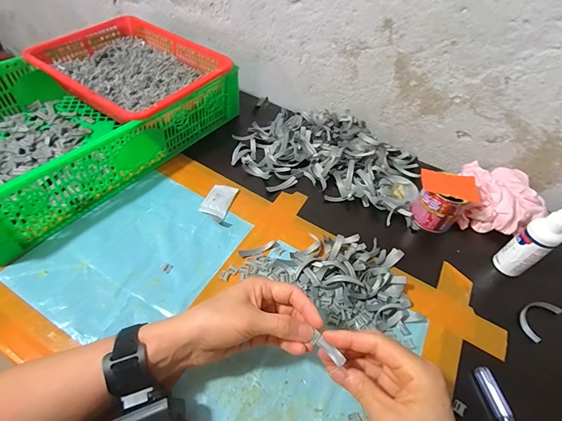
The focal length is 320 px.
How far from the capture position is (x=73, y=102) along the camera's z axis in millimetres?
610

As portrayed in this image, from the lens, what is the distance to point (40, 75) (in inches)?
22.40

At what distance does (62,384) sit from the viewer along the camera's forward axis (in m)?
0.273

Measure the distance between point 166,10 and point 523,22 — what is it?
0.660 meters

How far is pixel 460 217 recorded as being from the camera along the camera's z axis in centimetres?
49.5

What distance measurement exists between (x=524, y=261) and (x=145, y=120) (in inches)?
22.19

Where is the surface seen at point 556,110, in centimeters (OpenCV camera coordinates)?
(40.1, -14.6, 46.6)

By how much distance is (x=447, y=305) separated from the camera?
415 mm

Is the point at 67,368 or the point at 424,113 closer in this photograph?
the point at 67,368

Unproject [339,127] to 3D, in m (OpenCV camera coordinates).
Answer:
(0.108, -0.153, 0.592)

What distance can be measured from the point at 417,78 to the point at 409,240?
0.888 ft

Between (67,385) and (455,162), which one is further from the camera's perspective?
(455,162)

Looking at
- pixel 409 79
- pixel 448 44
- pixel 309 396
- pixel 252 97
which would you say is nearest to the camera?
pixel 309 396

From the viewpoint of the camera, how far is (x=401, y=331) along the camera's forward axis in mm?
392

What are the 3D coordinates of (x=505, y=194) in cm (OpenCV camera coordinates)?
(33.9, -2.5, 48.4)

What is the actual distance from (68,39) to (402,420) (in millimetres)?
765

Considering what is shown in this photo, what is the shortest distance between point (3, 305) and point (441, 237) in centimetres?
60.6

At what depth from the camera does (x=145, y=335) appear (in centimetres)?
28.9

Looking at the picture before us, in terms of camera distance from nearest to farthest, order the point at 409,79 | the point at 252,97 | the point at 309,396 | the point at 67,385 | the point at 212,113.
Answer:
1. the point at 67,385
2. the point at 309,396
3. the point at 409,79
4. the point at 212,113
5. the point at 252,97

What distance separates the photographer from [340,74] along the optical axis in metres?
0.591

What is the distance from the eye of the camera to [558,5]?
0.397 m

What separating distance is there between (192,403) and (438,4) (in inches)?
23.50
